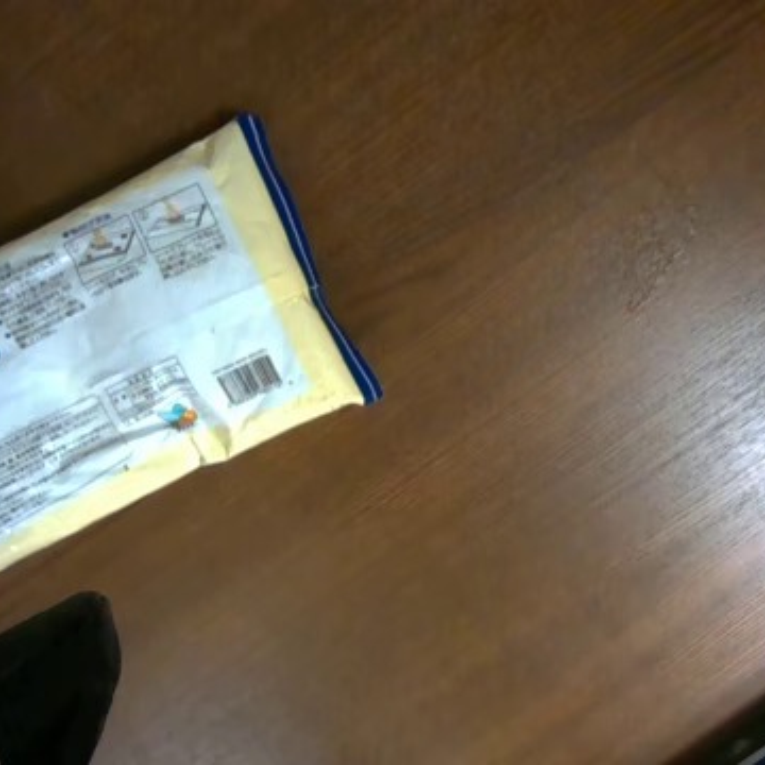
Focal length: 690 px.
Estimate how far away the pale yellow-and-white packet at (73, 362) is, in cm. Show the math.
Physical size ≈ 12.4 cm
Edge pixels: (13, 242), (140, 497)
Apparent size = √((140 - 13)² + (497 - 242)²) = 285 px
Depth = focal length · physical size / apparent size = 690 · 12.4 / 285 = 30.0 cm
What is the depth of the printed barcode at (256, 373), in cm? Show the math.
Physical size ≈ 2.5 cm
Edge pixels: (224, 390), (274, 365)
Apparent size = √((274 - 224)² + (390 - 365)²) = 56 px
Depth = focal length · physical size / apparent size = 690 · 2.5 / 56 = 30.8 cm
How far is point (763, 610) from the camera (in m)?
0.386
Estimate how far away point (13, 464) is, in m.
0.300
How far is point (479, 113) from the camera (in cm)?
31.9
